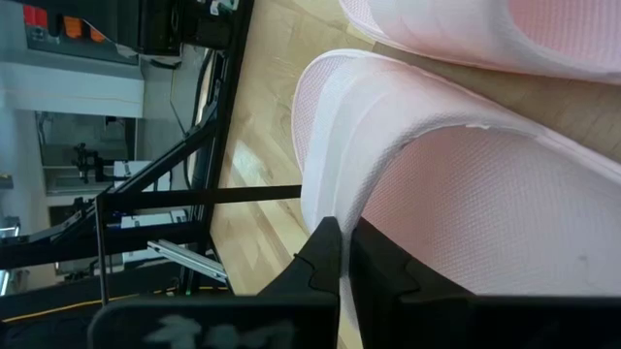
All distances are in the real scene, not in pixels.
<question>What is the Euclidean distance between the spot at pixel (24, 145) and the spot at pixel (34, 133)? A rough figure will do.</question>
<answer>Approximately 205 mm.</answer>
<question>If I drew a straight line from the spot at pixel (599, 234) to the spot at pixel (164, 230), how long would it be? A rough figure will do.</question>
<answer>Approximately 583 mm.</answer>
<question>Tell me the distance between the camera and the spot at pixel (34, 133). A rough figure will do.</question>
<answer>Approximately 4227 mm.</answer>
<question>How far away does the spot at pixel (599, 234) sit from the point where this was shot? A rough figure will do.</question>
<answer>Approximately 128 mm.</answer>
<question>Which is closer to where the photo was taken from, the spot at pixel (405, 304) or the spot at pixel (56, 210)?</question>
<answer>The spot at pixel (405, 304).</answer>
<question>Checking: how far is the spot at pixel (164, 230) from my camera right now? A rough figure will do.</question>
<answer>Approximately 560 mm.</answer>
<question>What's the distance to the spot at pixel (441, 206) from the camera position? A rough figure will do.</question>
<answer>Approximately 161 mm.</answer>
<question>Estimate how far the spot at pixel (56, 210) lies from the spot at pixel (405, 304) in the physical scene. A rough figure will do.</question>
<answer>Approximately 5765 mm.</answer>
